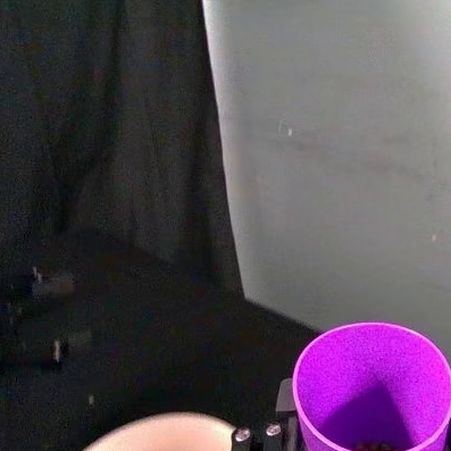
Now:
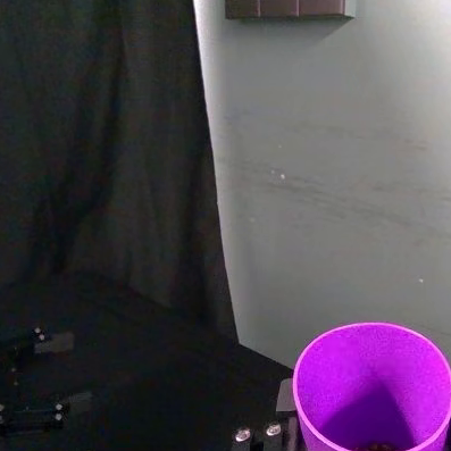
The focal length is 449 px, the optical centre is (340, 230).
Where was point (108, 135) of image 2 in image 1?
[109, 88]
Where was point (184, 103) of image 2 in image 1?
[187, 54]
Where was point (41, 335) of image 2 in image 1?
[38, 276]
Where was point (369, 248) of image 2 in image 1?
[380, 204]
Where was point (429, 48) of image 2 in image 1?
out of view
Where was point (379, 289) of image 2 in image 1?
[390, 247]
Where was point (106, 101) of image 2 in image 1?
[106, 51]
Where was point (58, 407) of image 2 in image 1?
[56, 345]
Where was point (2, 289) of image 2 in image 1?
[6, 244]
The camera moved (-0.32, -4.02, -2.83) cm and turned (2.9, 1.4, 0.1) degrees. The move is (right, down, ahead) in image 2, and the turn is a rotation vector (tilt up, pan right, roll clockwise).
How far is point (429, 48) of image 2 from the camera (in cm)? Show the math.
In image 1: out of view, so can't triangulate
Depth by eye ≈ 68.6 cm
